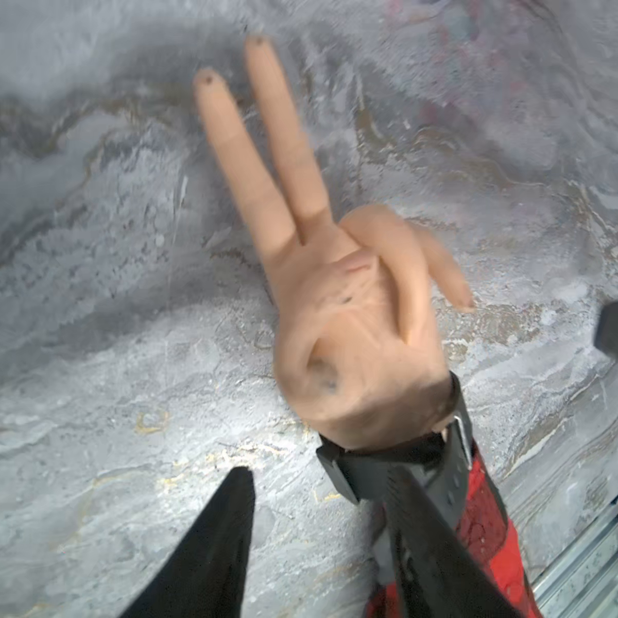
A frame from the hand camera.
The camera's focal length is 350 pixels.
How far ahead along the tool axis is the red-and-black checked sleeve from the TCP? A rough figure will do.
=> 3 cm
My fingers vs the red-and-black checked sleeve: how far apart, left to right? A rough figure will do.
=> right: 8 cm
